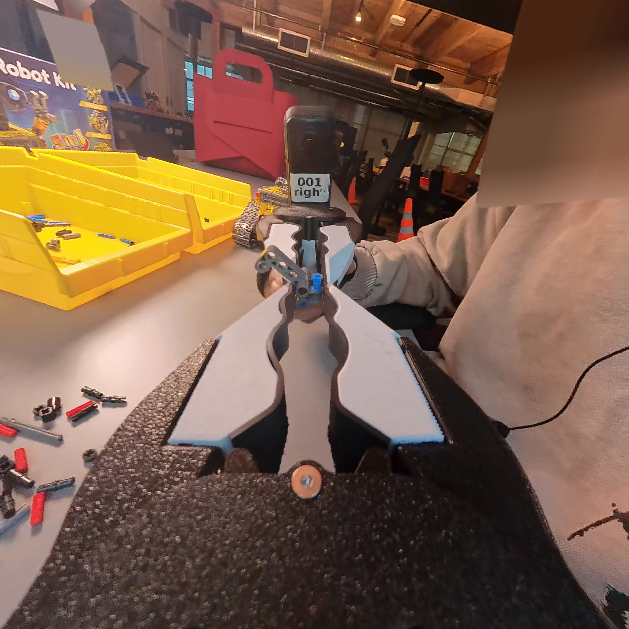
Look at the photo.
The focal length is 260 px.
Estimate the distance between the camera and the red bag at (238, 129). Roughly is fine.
89 cm.
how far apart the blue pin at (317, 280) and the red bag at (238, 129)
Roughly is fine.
99 cm.
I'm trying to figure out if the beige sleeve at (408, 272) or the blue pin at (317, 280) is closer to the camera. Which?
The blue pin.
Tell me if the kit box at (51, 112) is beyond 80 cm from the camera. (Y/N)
N.
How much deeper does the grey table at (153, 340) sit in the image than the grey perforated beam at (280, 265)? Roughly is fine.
12 cm.
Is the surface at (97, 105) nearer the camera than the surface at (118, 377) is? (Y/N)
N.
